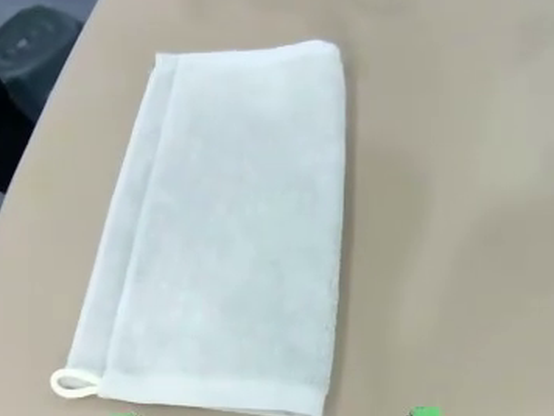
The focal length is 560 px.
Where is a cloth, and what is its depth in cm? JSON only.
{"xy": [212, 299], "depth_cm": 40.8}
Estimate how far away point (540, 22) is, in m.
0.547
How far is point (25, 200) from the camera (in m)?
0.460
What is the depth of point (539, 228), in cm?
42.9
